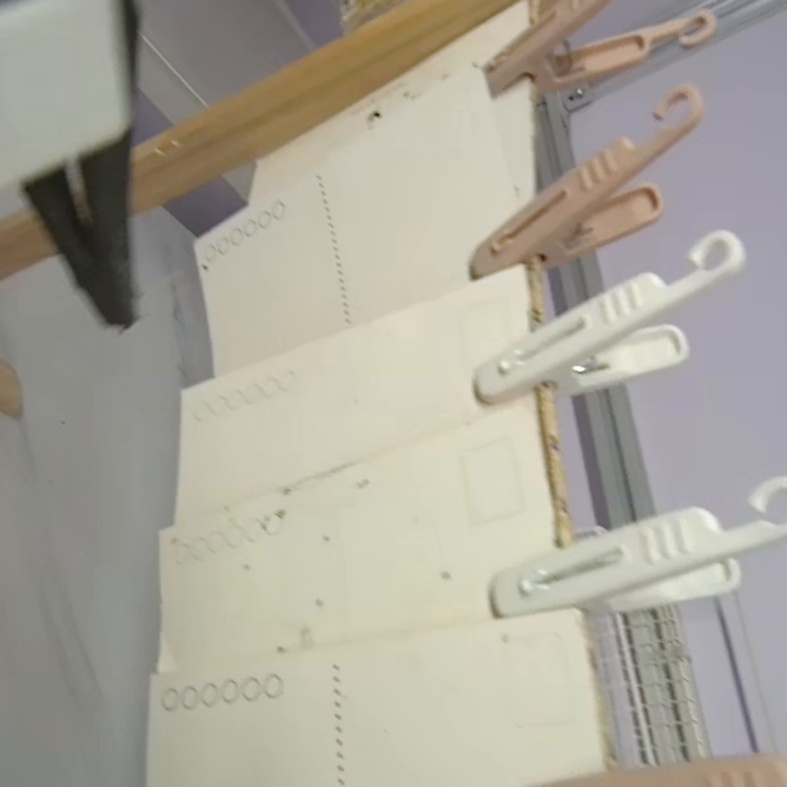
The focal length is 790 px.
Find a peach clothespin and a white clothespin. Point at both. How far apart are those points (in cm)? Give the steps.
Peach clothespin: pixel (575, 217), depth ≈ 24.1 cm
White clothespin: pixel (607, 344), depth ≈ 22.3 cm
Gap in the image plane ≈ 3.9 cm
Depth gap = 24.1 − 22.3 = 1.8 cm
Total distance = √(gap in the image plane² + depth gap²) = √(3.9² + 1.8²) = 4.3 cm
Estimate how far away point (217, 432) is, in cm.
30.4
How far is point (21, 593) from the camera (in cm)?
57.8
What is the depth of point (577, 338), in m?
0.22
